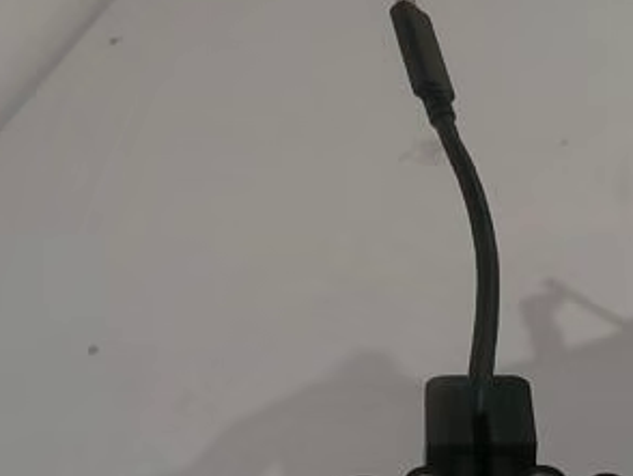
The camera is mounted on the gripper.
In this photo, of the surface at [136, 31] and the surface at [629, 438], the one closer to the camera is the surface at [629, 438].
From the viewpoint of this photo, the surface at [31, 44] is 23in away.
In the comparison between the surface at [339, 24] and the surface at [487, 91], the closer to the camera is the surface at [487, 91].
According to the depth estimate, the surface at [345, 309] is 15in from the camera.
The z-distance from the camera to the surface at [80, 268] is 17in.
